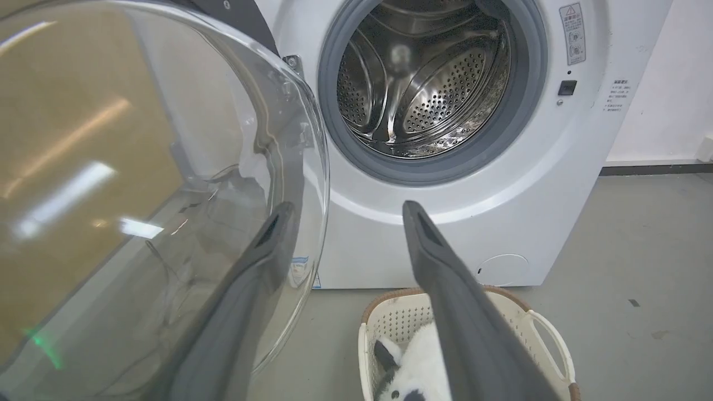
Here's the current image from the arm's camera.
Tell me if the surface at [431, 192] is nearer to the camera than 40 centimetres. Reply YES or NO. NO.
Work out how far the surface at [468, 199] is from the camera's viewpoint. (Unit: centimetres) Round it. 53 centimetres.
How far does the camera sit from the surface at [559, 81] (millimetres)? 398 millimetres.
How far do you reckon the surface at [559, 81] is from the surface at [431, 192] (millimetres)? 265 millimetres.
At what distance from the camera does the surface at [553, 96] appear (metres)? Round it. 0.41 metres.
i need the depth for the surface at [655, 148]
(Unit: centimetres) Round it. 98 centimetres.
